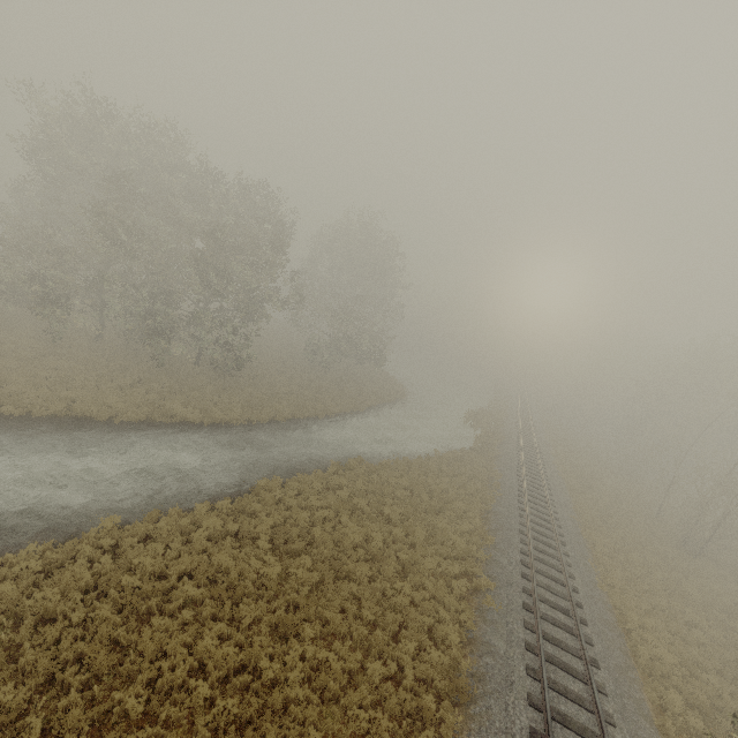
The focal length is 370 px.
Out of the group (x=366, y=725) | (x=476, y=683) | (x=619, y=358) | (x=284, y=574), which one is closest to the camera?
(x=366, y=725)

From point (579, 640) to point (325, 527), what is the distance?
10115 millimetres

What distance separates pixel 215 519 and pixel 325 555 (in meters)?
4.32

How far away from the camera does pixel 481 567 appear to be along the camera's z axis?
16125mm

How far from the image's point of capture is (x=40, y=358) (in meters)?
21.8

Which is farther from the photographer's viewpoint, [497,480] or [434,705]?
[497,480]

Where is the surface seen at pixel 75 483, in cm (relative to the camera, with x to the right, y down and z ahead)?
(-1118, 437, 1405)

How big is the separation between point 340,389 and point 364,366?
16.2 meters

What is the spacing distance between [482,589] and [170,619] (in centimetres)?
1111

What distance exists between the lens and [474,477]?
2575 centimetres

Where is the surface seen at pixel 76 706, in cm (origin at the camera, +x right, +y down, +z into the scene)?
(-613, 708, 774)

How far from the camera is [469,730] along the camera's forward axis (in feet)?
30.8

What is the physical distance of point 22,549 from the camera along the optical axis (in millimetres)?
10750

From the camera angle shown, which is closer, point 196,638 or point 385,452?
point 196,638

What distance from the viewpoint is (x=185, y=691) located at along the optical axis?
28.4 feet

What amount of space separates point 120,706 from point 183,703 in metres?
1.29

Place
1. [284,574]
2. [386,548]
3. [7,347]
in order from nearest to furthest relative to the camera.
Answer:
[284,574], [386,548], [7,347]

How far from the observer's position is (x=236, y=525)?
1391 centimetres

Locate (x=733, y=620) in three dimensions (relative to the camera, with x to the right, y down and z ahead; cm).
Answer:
(1828, 1262, 1848)

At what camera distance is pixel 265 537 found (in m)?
13.9

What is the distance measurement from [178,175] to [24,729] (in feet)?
90.6

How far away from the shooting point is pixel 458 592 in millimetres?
14180

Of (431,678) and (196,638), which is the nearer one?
(196,638)
